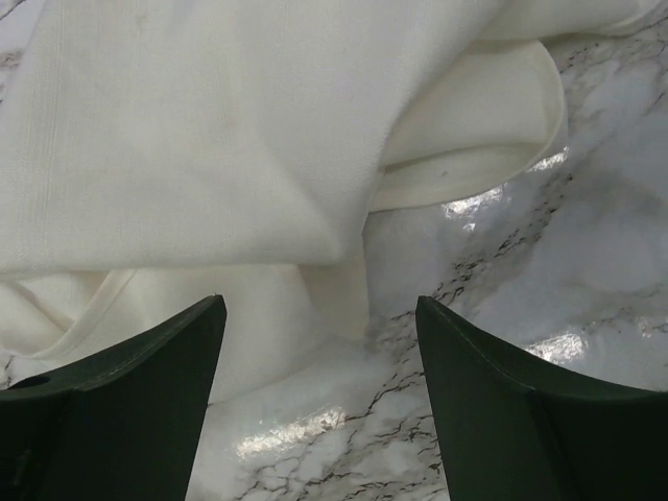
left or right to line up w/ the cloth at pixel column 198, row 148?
left
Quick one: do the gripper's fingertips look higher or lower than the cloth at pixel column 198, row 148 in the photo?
lower
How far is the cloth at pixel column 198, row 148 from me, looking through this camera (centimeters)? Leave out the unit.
17
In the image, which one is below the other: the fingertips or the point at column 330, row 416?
the point at column 330, row 416
